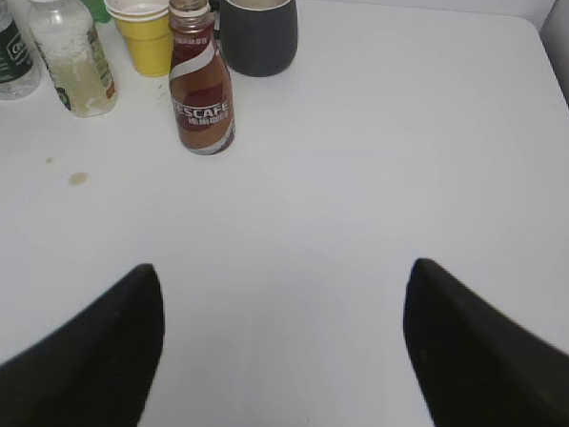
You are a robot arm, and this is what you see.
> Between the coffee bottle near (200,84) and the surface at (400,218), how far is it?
21.0 cm
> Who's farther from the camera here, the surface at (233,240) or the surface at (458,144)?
the surface at (458,144)
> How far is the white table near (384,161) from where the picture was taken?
45.6 cm
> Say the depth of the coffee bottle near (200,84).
39.6 cm
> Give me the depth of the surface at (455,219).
41.7 cm
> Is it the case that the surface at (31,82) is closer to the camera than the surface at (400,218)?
no
